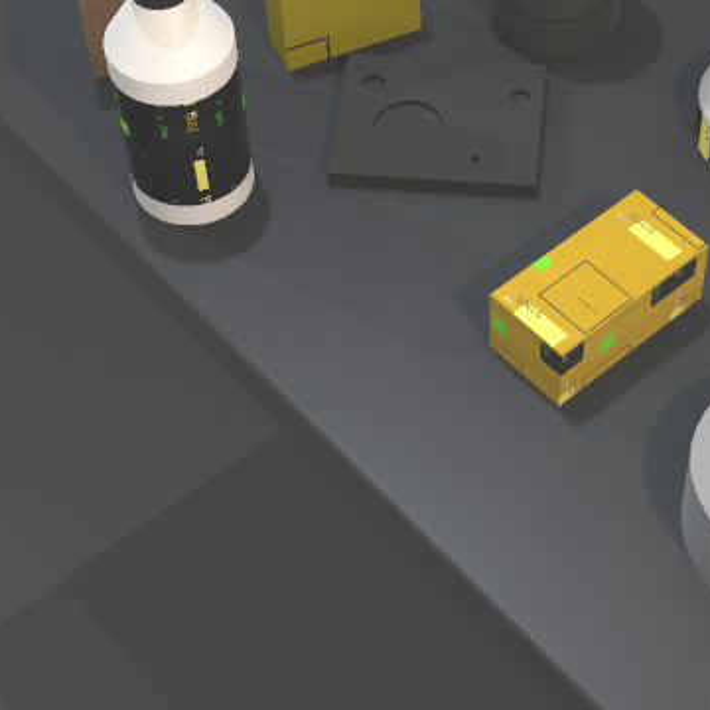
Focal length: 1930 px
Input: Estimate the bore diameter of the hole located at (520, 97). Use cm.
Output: About 1.2 cm.
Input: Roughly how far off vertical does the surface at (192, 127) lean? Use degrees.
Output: About 0°.
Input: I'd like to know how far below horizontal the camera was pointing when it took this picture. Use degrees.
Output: About 53°.
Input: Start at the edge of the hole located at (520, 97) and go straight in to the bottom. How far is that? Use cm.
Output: About 0.3 cm.
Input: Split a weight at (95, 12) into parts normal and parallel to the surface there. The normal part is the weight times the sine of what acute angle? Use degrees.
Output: About 0°.
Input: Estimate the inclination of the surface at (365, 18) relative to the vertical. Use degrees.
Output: About 0°.
